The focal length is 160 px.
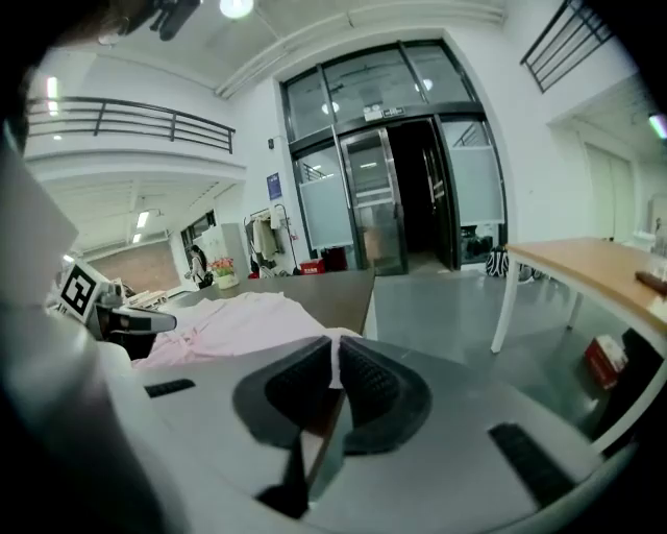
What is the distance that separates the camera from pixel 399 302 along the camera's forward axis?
1.734m

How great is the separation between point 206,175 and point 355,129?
8.571ft

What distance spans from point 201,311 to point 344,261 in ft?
8.417

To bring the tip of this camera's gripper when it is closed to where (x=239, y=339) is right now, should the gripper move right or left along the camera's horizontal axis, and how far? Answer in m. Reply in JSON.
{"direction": "left", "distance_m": 0.220}

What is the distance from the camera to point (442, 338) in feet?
3.433

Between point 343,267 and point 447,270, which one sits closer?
point 447,270

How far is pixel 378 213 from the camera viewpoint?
2.426 m

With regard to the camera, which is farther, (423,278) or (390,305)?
(423,278)

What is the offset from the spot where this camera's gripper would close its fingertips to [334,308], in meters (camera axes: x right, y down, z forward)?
(0.001, 0.078, 0.325)

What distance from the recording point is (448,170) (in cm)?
183.8

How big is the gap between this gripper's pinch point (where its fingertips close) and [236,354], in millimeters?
284

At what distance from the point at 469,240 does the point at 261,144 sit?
4099 mm

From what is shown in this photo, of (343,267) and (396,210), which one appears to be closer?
(396,210)

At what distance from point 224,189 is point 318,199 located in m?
2.356

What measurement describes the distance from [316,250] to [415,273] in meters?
1.890

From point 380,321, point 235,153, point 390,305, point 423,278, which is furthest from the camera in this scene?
point 235,153

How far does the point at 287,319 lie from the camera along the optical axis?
38.7 cm

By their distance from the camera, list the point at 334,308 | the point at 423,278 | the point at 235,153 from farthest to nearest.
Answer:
the point at 235,153 → the point at 423,278 → the point at 334,308

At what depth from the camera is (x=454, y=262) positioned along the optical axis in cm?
217.1

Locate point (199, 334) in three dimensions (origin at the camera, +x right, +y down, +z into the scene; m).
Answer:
(-0.374, 0.200, 0.328)

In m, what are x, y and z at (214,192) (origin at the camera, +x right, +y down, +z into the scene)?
(-3.021, -1.712, 3.146)

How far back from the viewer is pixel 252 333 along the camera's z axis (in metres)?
0.339

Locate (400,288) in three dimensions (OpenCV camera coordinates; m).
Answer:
(0.898, 0.374, 2.079)

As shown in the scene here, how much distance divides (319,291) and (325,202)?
2.446 m

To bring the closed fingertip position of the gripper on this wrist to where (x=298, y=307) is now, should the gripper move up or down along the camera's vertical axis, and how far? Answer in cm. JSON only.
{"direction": "down", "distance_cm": 8.0}

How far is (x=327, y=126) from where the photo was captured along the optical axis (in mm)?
2219

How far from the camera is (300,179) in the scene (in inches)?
109.33
